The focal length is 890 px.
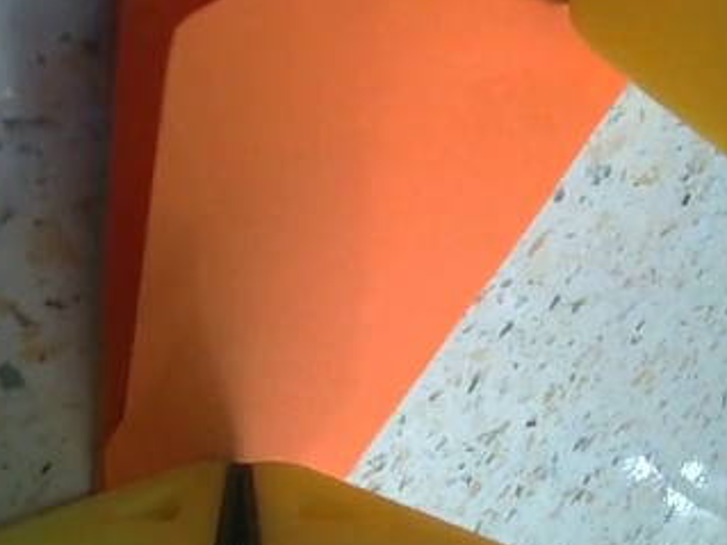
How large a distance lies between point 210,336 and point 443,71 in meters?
0.033

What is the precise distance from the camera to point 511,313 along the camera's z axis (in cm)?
12.1

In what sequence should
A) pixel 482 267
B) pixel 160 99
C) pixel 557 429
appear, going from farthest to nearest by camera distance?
pixel 557 429
pixel 482 267
pixel 160 99

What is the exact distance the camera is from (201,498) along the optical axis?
3.15 inches

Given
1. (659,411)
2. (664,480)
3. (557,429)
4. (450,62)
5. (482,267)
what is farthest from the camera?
(664,480)

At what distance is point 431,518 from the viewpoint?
0.080m

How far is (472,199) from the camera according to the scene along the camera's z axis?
10.0 centimetres

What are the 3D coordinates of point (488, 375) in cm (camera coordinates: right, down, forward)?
(1.6, 1.3, 12.5)

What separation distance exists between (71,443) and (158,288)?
1.7 cm

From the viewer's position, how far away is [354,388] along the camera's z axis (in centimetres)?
10.2

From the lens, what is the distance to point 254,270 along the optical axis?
0.266 feet

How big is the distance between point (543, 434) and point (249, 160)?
8.7 centimetres

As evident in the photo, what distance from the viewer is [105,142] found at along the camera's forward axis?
0.065 meters

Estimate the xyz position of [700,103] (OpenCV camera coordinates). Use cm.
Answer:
(3.0, -1.5, 8.4)

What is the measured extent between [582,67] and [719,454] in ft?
0.466

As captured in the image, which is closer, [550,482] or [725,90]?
[725,90]

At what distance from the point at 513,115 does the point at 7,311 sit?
0.057 m

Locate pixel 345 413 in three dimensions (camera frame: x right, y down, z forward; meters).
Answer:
(-0.002, 0.016, 0.103)

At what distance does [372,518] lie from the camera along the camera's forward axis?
0.079 m

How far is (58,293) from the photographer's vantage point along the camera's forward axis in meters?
0.069

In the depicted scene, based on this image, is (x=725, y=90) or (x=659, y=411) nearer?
(x=725, y=90)

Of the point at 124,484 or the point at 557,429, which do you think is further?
the point at 557,429

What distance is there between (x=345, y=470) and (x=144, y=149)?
55 millimetres
